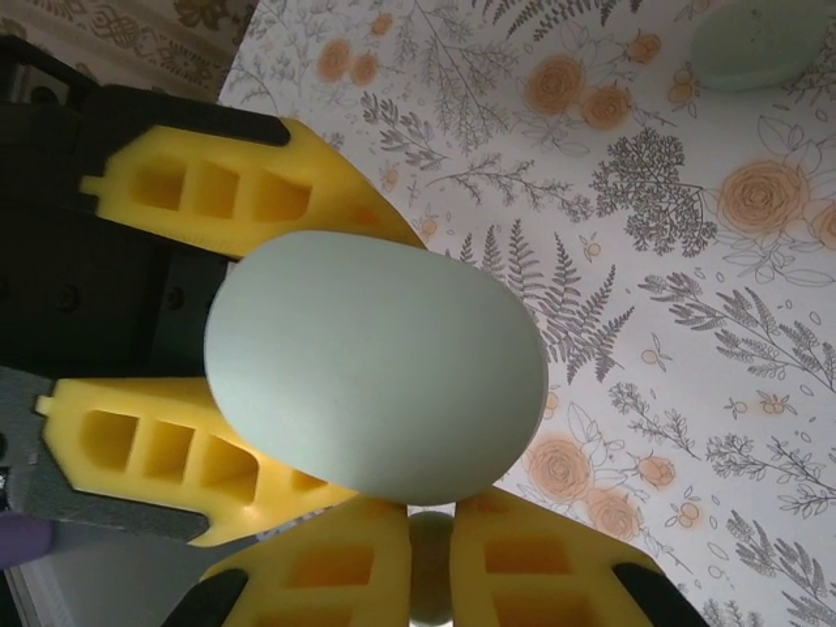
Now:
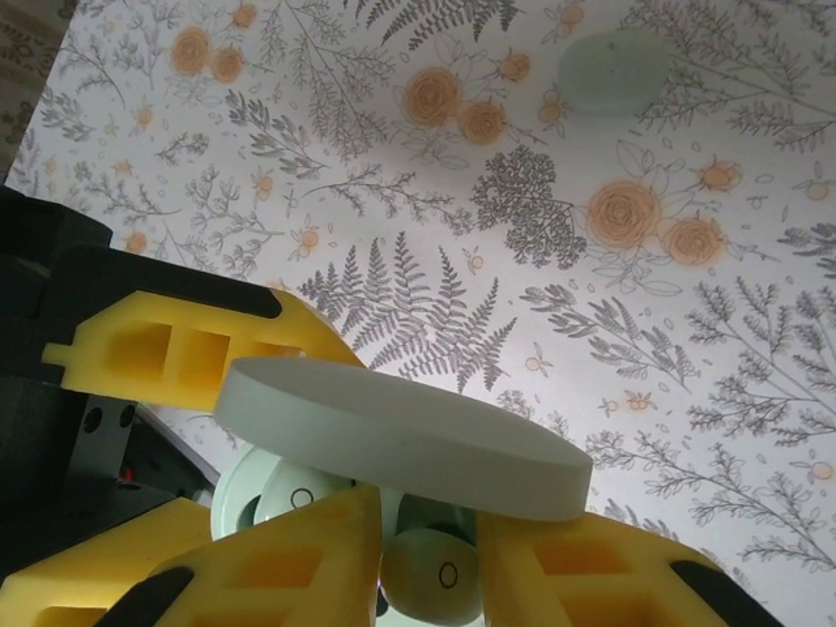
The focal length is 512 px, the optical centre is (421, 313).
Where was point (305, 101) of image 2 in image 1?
[431, 97]
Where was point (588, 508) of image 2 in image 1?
[707, 518]
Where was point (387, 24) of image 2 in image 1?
[513, 18]
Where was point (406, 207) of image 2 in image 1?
[524, 194]
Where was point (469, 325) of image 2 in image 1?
[582, 314]
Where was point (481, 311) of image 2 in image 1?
[595, 299]
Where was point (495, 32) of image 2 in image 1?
[624, 14]
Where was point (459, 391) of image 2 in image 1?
[568, 380]
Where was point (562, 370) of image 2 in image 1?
[683, 364]
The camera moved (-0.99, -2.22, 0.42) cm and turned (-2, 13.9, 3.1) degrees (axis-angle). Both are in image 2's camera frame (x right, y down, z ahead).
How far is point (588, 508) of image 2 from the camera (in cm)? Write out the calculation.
Match in image 1: (707, 518)
Lens distortion: small
With the camera's turn undone = (707, 518) rotated by (2, -13.9, -3.1) degrees = (567, 468)
Disparity in y = 468 - 508 = -40 px
Pixels from centre = 468 - 313 = 155 px
Depth = (focal length * move down - pixels from centre * move ahead) / disparity = (512 * (-2.22) - 155 * 0.42) / (-40) = (-1136.64 - 65.1) / (-40) = -1201.74 / (-40) = 30.0 cm
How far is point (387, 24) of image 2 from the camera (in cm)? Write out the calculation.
Match in image 1: (513, 18)
Lens distortion: small
With the camera's turn undone = (513, 18) rotated by (2, -13.9, -3.1) degrees = (372, -4)
Disparity in y = -4 - 24 = -28 px
Pixels from centre = -4 - 313 = -317 px
Depth = (focal length * move down - pixels from centre * move ahead) / disparity = (512 * (-2.22) - (-317) * 0.42) / (-28) = (-1136.64 - (-133.14)) / (-28) = -1003.5 / (-28) = 35.8 cm
